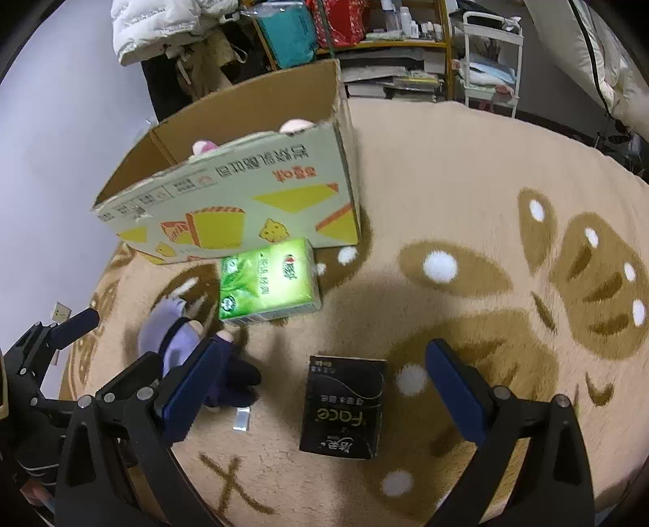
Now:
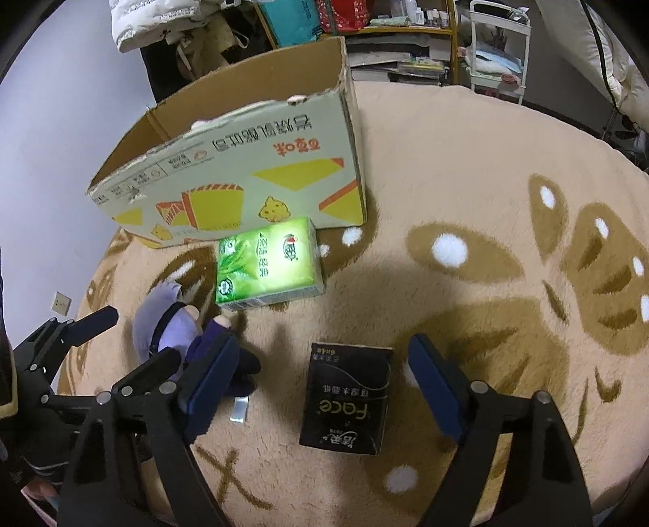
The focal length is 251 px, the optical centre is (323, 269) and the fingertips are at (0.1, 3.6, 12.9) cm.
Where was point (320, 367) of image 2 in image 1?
[318, 378]
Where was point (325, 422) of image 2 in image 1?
[323, 429]
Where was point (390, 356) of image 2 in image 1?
[383, 367]
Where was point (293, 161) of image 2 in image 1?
[291, 186]
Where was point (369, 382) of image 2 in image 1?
[364, 391]
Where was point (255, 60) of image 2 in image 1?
[254, 82]
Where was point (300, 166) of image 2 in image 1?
[298, 191]
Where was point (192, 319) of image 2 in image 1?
[196, 333]
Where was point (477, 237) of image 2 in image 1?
[466, 253]
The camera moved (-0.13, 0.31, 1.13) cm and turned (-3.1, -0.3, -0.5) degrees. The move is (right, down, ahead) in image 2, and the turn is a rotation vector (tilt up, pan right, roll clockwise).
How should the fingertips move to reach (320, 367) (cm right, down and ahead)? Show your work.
Match in image 1: (318, 378)
Lens distortion: small
Without the rotation = (318, 378) rotated by (3.1, 0.3, 0.5) degrees = (319, 362)
Parallax in y = 362 - 367 = -5 px, too small to triangulate
Depth ≈ 13.2 cm
Right of the camera ≈ -0.2 cm
Down from the camera ≈ 5.5 cm
Offset = (right, down, depth) - fingertips = (-0.2, 5.5, 13.2) - (0.1, 3.6, 12.9) = (-0.3, 1.9, 0.3) cm
Is that point where the fingertips would close? no
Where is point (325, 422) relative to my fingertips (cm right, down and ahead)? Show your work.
Match in image 1: (323, 429)
Lens distortion: too large to triangulate
Depth ≈ 12.0 cm
Right of the camera ≈ 0.1 cm
Down from the camera ≈ 8.5 cm
Offset = (right, down, depth) - fingertips = (0.1, 8.5, 12.0) - (0.1, 3.6, 12.9) = (0.0, 4.9, -0.9) cm
Is that point where the fingertips would close? no
